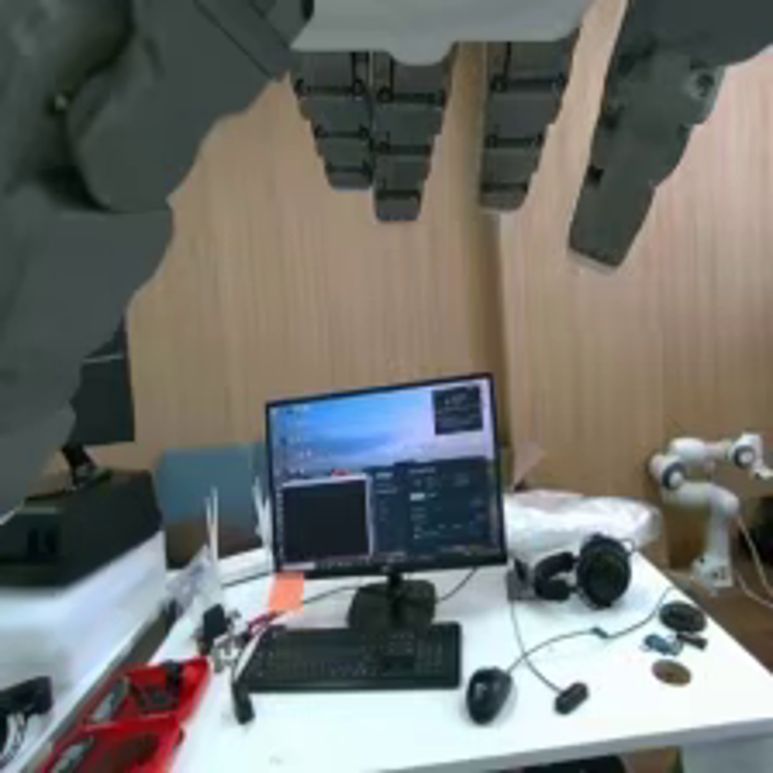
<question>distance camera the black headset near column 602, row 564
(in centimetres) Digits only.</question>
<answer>100.8</answer>
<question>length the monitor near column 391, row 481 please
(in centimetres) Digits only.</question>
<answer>53.0</answer>
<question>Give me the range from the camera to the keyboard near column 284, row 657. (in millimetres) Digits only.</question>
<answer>970</answer>
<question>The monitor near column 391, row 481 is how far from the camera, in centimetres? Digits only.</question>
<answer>108.1</answer>
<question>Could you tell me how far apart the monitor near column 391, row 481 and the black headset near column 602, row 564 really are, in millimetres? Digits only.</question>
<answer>473</answer>
